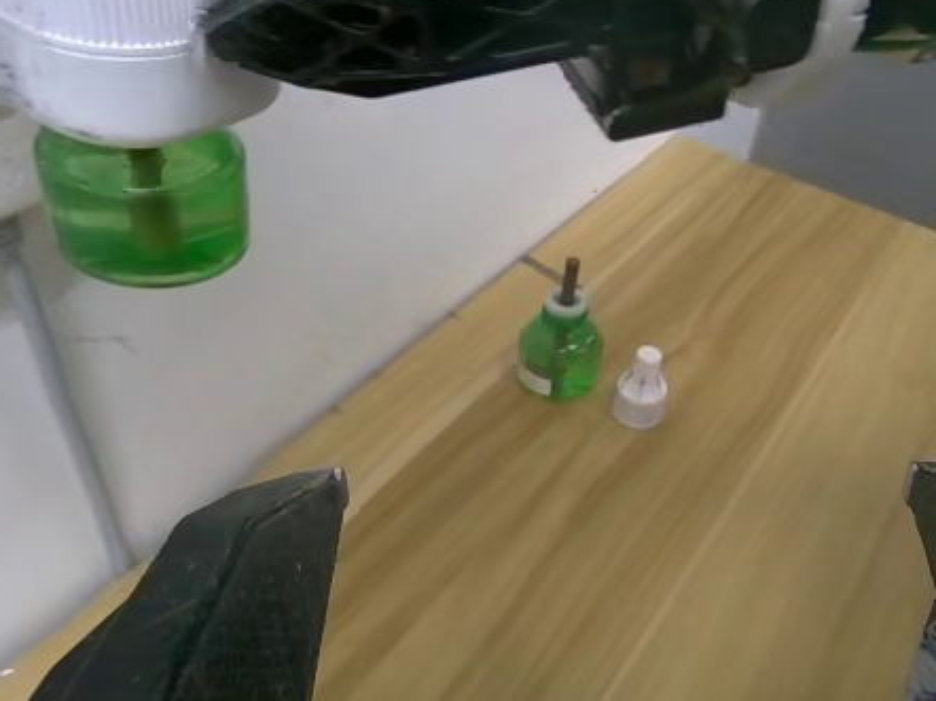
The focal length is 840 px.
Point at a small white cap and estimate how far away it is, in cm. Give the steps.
Pixel: (642, 388)
Opposite edges: (633, 426), (653, 346)
Apparent span = √((653 - 633)² + (426 - 346)²) = 82 px
True span ≈ 4.2 cm
Distance = focal length · true span / apparent span = 840 · 4.2 / 82 = 43.0 cm
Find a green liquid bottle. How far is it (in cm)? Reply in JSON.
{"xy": [138, 198], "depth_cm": 17.3}
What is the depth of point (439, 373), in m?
0.454
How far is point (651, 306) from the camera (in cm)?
50.9
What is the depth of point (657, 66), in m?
0.149
